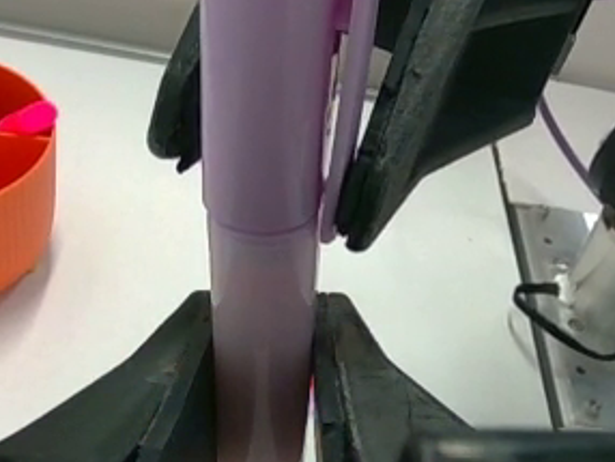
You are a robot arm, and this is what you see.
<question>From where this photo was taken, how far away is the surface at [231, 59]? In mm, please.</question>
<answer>The surface at [231, 59] sits about 95 millimeters away.</answer>
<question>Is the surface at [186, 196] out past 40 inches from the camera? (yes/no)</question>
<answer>no</answer>
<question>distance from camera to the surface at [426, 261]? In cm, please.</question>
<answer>Roughly 59.5 centimeters from the viewpoint.</answer>
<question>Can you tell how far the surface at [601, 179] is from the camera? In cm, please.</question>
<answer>That's 49.9 centimeters.</answer>
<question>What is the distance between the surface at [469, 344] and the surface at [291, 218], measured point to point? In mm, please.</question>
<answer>Roughly 457 millimeters.</answer>
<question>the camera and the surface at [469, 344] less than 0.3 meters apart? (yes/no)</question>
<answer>no</answer>
